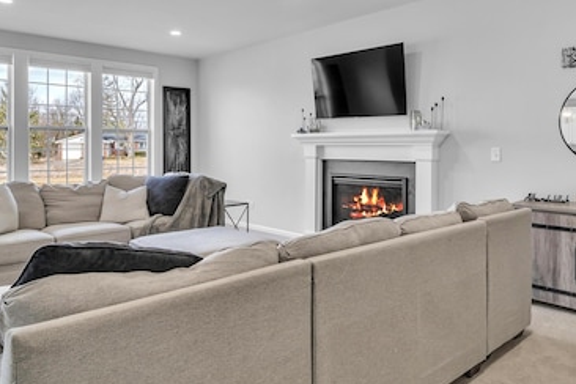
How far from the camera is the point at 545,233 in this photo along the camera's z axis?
11.5 feet

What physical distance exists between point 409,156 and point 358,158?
2.26 feet

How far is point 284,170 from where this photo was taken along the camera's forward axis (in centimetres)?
621

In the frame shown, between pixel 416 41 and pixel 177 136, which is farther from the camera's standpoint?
pixel 177 136

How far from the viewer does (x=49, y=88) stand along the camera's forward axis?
20.3ft

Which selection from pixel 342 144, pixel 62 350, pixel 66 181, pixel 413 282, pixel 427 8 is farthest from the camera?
pixel 66 181

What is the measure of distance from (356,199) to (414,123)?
1.16 meters

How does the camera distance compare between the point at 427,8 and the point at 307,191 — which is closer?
the point at 427,8

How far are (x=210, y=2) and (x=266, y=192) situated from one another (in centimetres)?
272

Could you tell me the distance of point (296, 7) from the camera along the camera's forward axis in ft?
15.5

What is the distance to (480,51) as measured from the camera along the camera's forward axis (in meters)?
4.15

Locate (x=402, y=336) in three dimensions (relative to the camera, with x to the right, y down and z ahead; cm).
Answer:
(47, 59, 200)

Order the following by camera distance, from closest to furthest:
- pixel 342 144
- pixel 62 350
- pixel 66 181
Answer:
pixel 62 350
pixel 342 144
pixel 66 181

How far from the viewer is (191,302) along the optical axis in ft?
4.35

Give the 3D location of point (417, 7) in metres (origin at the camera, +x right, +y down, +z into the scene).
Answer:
(1.28, -1.83, 4.58)

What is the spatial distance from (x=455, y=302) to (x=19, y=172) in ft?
18.4

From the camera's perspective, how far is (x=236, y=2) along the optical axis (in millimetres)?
4570

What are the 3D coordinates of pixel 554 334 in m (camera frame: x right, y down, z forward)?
(1.68, 0.89, 3.07)

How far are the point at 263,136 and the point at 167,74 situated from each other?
79.0 inches

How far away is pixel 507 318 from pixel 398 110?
2.51 metres

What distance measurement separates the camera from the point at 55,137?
630 cm

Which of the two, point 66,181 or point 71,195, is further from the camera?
point 66,181

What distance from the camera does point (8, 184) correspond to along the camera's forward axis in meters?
4.34
